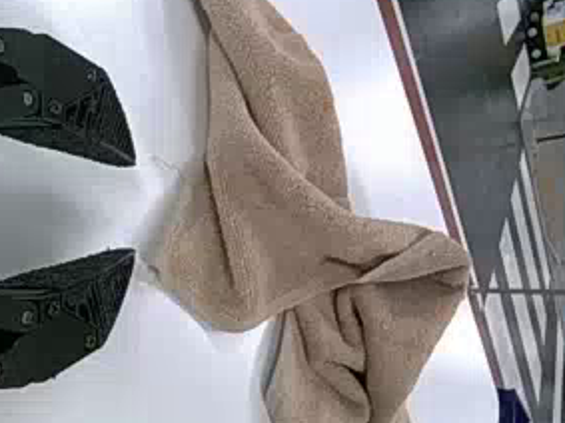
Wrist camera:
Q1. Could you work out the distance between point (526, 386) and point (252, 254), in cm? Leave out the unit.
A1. 563.2

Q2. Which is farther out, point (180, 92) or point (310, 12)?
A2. point (310, 12)

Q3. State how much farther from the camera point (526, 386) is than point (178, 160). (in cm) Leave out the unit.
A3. 453.5

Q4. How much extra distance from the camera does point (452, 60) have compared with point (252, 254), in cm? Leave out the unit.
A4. 348.3

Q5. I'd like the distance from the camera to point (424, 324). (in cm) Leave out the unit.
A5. 33.0

